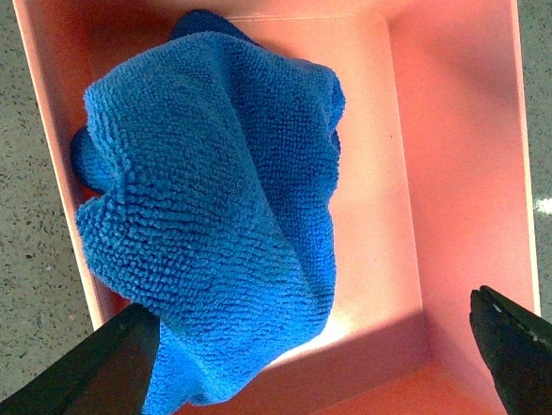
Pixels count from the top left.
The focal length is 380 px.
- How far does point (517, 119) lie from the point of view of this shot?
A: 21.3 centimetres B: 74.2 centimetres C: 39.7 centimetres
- A
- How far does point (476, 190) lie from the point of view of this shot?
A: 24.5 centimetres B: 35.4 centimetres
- A
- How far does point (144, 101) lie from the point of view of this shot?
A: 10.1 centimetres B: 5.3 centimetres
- A
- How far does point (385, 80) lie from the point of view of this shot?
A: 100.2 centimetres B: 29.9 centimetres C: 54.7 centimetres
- B
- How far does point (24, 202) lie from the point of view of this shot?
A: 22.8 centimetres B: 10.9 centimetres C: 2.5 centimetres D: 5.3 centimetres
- A
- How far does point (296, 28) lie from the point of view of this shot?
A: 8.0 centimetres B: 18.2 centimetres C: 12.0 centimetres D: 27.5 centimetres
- D
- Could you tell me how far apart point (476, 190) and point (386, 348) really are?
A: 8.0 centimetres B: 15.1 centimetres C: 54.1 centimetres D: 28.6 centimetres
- B
